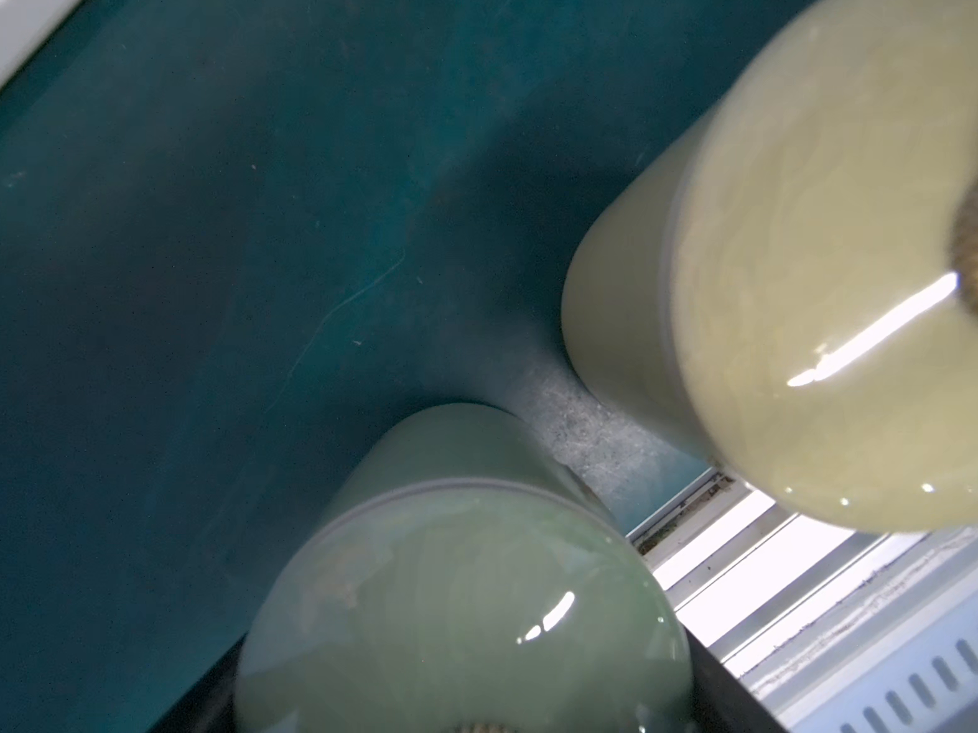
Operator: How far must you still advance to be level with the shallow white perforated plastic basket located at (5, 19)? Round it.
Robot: About 3 inches.
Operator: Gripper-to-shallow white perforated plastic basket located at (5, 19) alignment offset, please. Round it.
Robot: Left by 5 inches, then up by 5 inches.
